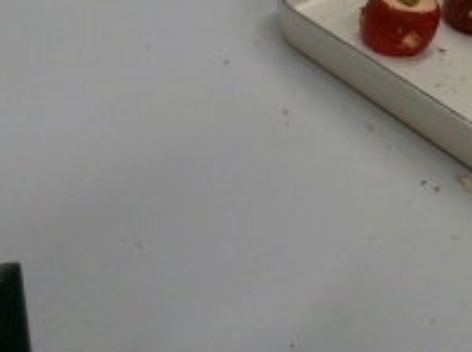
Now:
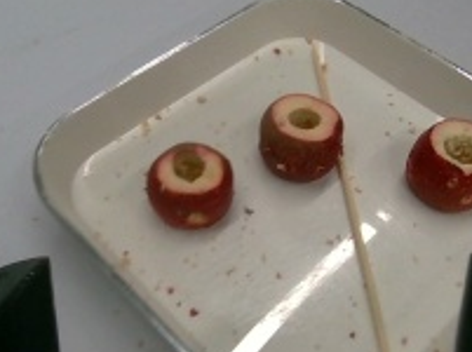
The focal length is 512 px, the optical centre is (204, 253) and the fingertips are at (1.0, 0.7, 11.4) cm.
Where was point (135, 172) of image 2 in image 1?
[336, 19]
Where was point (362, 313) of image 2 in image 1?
out of view
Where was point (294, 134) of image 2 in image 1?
out of view
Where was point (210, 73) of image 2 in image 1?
out of view
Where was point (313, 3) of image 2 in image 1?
out of view
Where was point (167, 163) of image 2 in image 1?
out of view
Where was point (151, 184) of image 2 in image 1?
[374, 8]
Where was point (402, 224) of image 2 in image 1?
out of view
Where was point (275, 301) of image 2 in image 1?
out of view
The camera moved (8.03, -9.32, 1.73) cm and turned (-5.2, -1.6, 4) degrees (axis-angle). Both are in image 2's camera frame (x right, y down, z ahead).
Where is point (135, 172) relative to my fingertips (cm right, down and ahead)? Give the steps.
Match in image 1: (336, 19)
Lens distortion: small
Without the rotation = (336, 19) rotated by (5.2, 1.6, -4) degrees = (339, -52)
Parallax in y = -52 - 172 = -224 px
Pixels from centre = -52 - 253 = -305 px
Depth = (focal length × move down - pixels from centre × move ahead) / parallax = (512 × (-9.32) - (-305) × 1.73) / (-224) = (-4771.84 - (-527.65)) / (-224) = -4244.19 / (-224) = 18.9 cm
Right of the camera = (x - centre x) × depth / focal length = (135 - 204) × 18.9 / 512 = -2.5 cm
Down from the camera = (y - centre y) × depth / focal length = (172 - 253) × 18.9 / 512 = -3.0 cm
Offset = (right, down, depth) - fingertips = (-2.5, -3.0, 18.9) - (1.0, 0.7, 11.4) = (-3.5, -3.7, 7.5) cm
Would closing now pinch that exact spot? no
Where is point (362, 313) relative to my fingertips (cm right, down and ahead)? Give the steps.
Match in image 1: out of view, so can't triangulate
Estimated depth ≈ 15.9 cm
Right of the camera = (x - centre x) × depth / focal length = (362 - 204) × 15.9 / 512 = 4.9 cm
Down from the camera = (y - centre y) × depth / focal length = (313 - 253) × 15.9 / 512 = 1.9 cm
Offset = (right, down, depth) - fingertips = (4.9, 1.9, 15.9) - (1.0, 0.7, 11.4) = (3.9, 1.2, 4.5) cm
Would closing now pinch that exact spot? no
